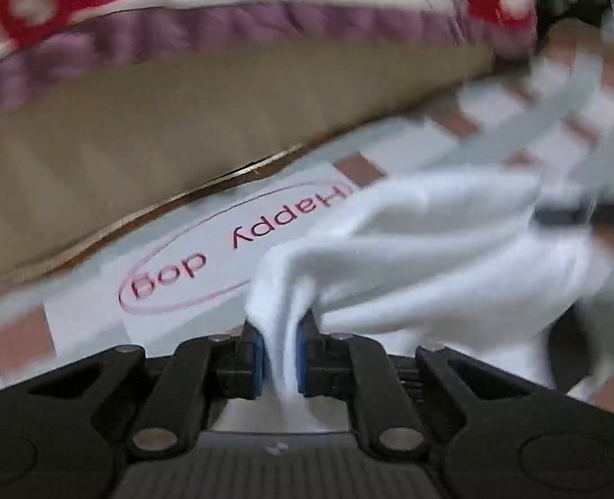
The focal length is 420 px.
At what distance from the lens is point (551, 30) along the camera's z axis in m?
0.684

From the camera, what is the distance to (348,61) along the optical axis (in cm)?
48.5

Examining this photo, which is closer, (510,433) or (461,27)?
(510,433)

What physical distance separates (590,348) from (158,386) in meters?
0.417

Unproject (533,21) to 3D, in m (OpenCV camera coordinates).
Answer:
(0.398, -0.378, 0.569)

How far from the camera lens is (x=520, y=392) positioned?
0.074 meters

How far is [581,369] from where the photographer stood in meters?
0.328

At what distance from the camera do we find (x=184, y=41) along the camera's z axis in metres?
0.319

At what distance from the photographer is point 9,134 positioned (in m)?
0.306

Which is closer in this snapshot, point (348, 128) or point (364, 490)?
point (364, 490)

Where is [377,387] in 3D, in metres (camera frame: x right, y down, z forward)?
(0.014, 0.027, 0.079)

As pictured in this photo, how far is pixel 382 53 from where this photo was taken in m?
0.508

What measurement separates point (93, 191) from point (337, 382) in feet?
1.304

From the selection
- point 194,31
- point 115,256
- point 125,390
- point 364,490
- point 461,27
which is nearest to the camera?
point 364,490

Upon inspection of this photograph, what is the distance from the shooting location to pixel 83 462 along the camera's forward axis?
2.04 inches

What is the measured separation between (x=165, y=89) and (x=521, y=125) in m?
0.525

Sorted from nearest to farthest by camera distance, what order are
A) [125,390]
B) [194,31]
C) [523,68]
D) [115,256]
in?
[125,390] < [194,31] < [115,256] < [523,68]

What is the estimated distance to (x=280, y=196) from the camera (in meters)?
0.475

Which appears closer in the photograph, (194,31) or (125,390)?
(125,390)

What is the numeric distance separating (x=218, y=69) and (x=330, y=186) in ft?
0.605

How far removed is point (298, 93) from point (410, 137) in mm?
175

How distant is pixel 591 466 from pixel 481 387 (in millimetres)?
34

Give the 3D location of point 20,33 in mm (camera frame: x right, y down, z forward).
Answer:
(-228, -171, 247)
